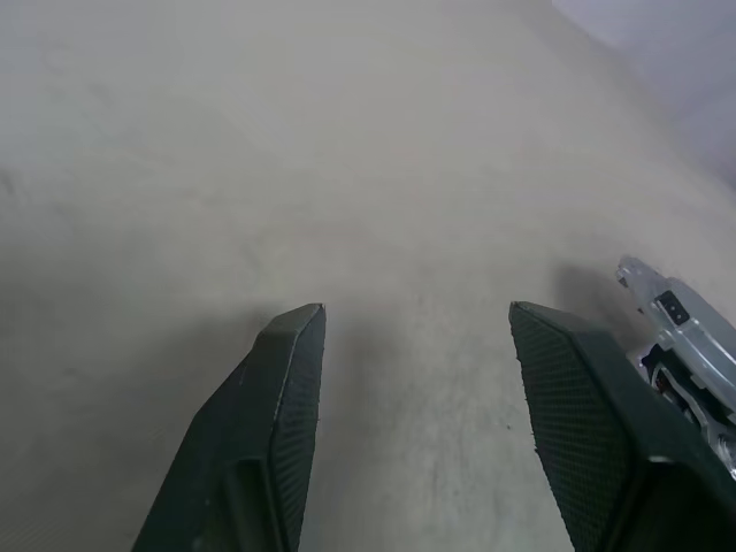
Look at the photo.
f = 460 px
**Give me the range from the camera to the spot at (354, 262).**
0.137 m

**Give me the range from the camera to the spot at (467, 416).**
0.128 m

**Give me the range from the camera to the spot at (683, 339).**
0.152 m

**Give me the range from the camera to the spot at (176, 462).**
0.064 m

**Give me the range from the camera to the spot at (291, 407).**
0.075 m

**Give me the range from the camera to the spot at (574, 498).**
0.074 m

